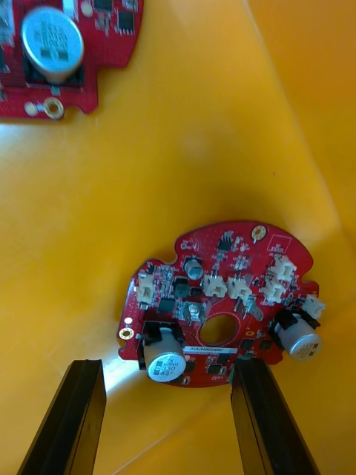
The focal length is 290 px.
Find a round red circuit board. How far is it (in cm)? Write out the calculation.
Location: (222, 303)
Edge pixels: (117, 331), (302, 281)
Apparent size = √((302 − 117)² + (331 − 281)²) = 192 px
Real size ≈ 8.5 cm
Depth = focal length × real size ÷ apparent size = 290 × 8.5 ÷ 192 = 12.8 cm
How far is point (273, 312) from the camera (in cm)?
13.6
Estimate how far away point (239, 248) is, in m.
0.12
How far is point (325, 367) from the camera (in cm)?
14.2
